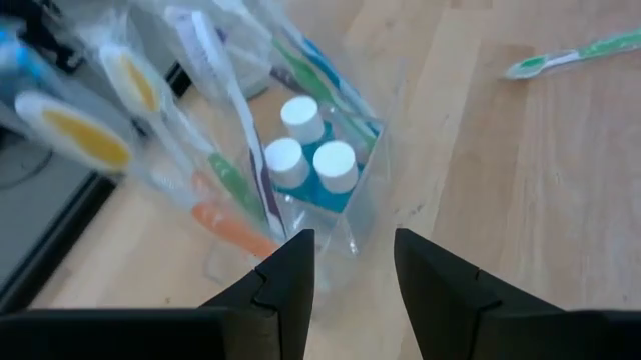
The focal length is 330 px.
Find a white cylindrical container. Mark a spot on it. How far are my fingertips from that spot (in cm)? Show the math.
Where the fingertips would meet: pixel (353, 239), depth ≈ 11.0 cm
White cylindrical container: pixel (335, 158), depth ≈ 17.1 cm
Ahead = object depth - fingertip depth = 17.1 - 11.0 = 6.1 cm
Right of the fingertips ≈ -0.4 cm
Down from the fingertips ≈ -3.2 cm
Straight-line distance = √(ahead² + right² + down²) = √(6.1² + (-0.4)² + (-3.2)²) = 6.9 cm
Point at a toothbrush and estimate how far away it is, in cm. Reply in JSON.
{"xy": [624, 43], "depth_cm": 27.6}
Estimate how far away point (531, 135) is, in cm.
25.7
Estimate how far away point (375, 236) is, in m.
0.243
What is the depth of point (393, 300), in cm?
21.9
